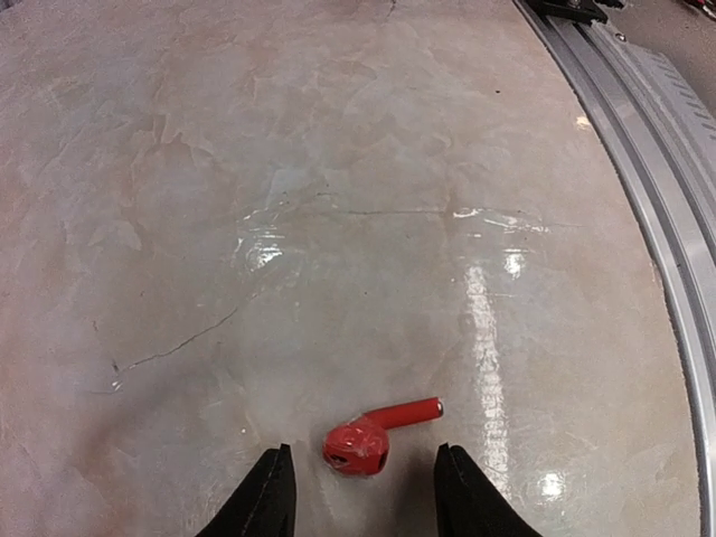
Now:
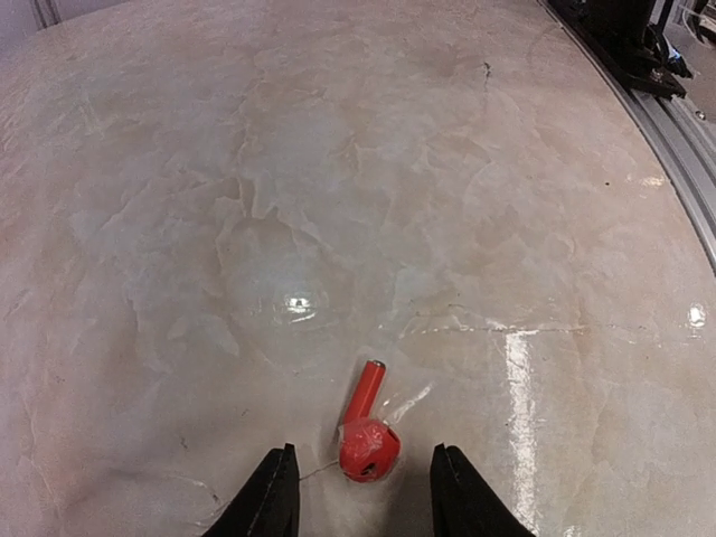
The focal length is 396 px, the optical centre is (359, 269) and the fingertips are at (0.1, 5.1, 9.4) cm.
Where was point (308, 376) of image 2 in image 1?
[192, 259]
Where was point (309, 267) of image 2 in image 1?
[202, 175]
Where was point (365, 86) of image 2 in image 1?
[272, 29]
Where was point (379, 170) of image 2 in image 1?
[272, 94]
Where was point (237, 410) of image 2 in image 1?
[137, 293]
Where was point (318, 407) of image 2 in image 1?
[199, 284]
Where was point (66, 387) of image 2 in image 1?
[10, 299]
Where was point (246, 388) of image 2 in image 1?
[145, 275]
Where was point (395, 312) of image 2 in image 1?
[268, 202]
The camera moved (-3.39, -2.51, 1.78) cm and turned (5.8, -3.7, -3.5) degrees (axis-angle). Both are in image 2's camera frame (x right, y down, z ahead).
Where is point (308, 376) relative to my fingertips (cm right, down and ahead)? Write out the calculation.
Same point in image 1: (192, 259)
Lens distortion: too large to triangulate
Depth by eye ≈ 11.4 cm
Right of the camera = (x - centre x) * depth / focal length = (308 - 359) * 11.4 / 396 = -1.5 cm
Down from the camera = (y - centre y) * depth / focal length = (376 - 269) * 11.4 / 396 = 3.1 cm
From the fingertips = (right, down, depth) - fingertips = (-1.5, 3.1, 11.4) - (0.1, 5.1, 9.4) = (-1.6, -2.0, 2.0) cm
Would the fingertips close on that exact spot? no
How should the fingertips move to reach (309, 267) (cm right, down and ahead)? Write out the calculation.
Same point in image 1: (202, 175)
Lens distortion: too large to triangulate
Depth by eye ≈ 13.6 cm
Right of the camera = (x - centre x) * depth / focal length = (309 - 359) * 13.6 / 396 = -1.7 cm
Down from the camera = (y - centre y) * depth / focal length = (267 - 269) * 13.6 / 396 = -0.1 cm
From the fingertips = (right, down, depth) - fingertips = (-1.7, -0.1, 13.6) - (0.1, 5.1, 9.4) = (-1.8, -5.2, 4.2) cm
Would the fingertips close on that exact spot? no
